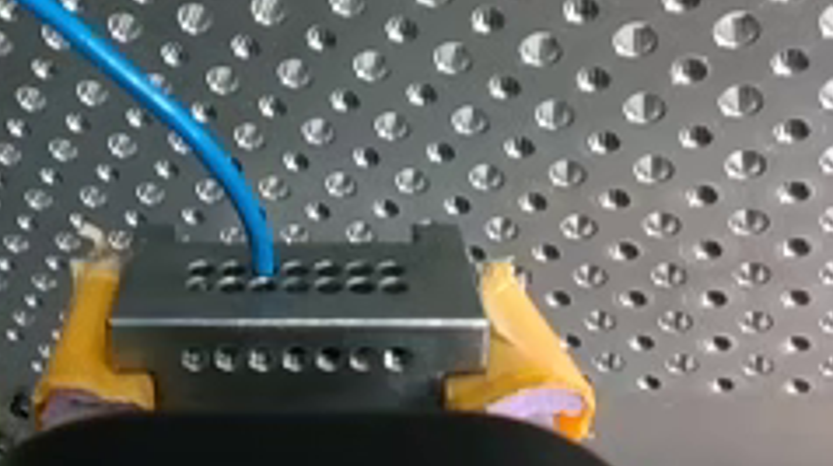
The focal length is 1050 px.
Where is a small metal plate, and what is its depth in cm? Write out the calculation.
Position in the image: (341, 334)
Opposite edges: (113, 318), (484, 318)
Apparent span = 484 - 113 = 371 px
True span ≈ 3.9 cm
Distance from the camera = focal length · true span / apparent span = 1050 · 3.9 / 371 = 11.0 cm
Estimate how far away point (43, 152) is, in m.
0.311
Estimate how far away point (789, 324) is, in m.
0.283
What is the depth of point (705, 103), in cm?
23.9
